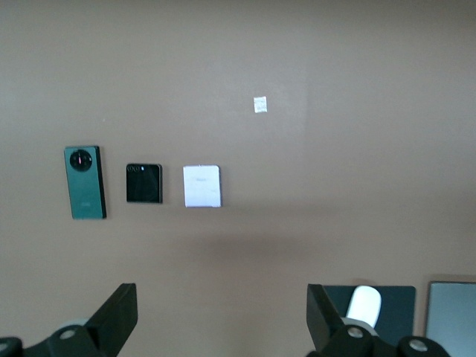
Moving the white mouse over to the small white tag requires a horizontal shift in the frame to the left.
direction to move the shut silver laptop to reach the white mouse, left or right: left
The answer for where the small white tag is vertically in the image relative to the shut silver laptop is up.
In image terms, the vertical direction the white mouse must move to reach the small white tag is up.
